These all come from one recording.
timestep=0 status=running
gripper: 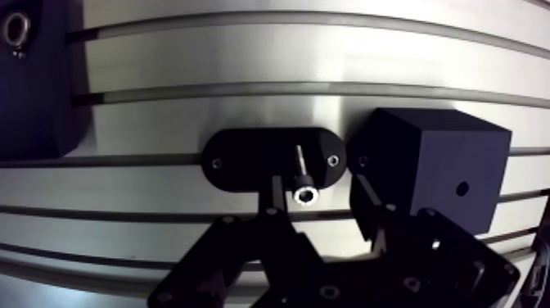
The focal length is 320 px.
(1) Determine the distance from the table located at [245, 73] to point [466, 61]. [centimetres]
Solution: 17.9
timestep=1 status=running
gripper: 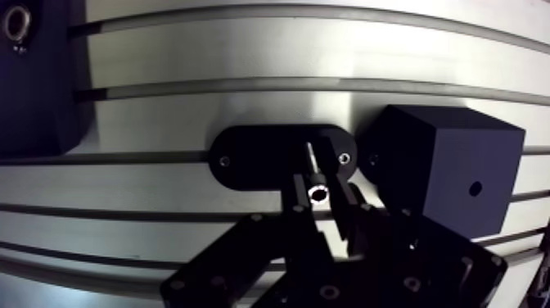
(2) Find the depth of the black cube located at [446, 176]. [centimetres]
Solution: 15.3
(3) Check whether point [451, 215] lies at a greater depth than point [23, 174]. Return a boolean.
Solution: False
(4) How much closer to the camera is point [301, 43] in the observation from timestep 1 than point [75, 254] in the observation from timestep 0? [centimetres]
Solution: 5.9
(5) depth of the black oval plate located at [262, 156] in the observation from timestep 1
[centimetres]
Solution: 21.1
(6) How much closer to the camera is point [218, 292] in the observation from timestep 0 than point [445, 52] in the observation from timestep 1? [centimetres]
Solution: 9.3
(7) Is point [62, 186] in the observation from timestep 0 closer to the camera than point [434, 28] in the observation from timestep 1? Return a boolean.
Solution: False
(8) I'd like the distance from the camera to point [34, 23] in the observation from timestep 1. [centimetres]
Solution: 17.5
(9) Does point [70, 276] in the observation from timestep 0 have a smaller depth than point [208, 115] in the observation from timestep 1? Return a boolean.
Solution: False
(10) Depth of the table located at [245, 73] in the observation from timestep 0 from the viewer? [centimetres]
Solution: 21.0
